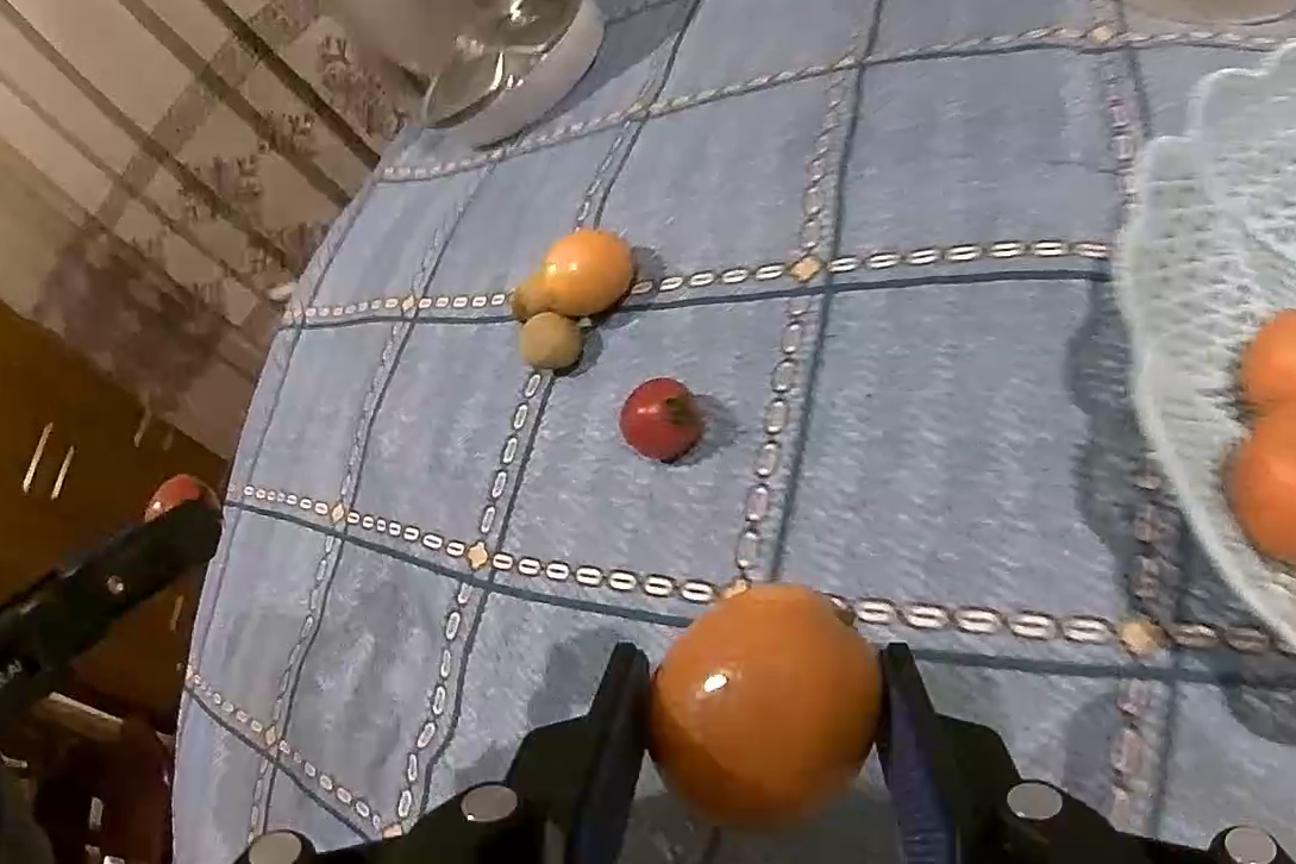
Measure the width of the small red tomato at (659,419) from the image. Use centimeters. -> 3 cm.
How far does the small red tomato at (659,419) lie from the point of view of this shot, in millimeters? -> 254 mm.
